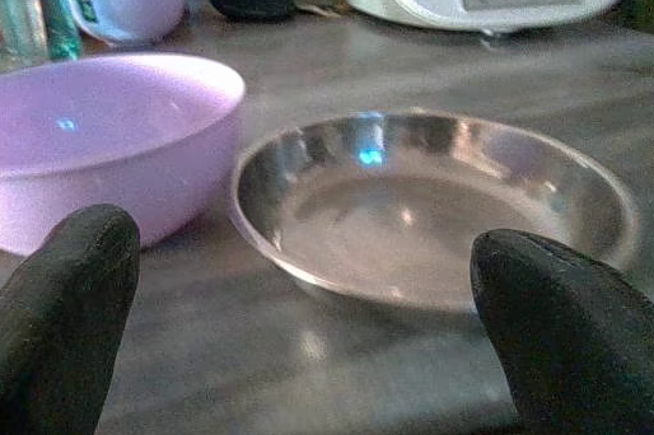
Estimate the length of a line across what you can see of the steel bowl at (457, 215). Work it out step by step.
Physical size ~ 14.8 cm
Endpoints: (230, 189), (636, 236)
Size in pixels = sqrt((636 - 230)**2 + (236 - 189)**2) = 409 px
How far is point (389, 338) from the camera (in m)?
0.18
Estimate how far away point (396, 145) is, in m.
0.27
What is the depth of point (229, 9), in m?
0.61
